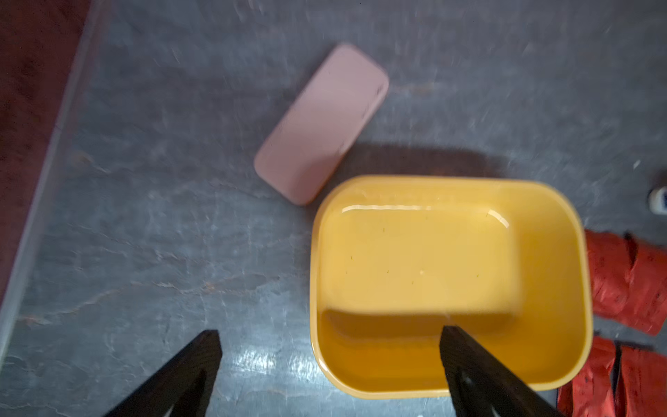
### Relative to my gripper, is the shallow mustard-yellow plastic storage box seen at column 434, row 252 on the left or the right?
right

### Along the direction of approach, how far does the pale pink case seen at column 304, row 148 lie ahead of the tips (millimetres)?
163

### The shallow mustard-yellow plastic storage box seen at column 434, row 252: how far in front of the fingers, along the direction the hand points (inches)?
5.6

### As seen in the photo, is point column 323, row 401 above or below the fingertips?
below

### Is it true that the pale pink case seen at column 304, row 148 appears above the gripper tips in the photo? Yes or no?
yes

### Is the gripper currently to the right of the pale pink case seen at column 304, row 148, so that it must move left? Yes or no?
yes

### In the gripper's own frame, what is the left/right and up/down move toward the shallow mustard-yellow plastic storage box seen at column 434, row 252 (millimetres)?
111 to the right / 68 down

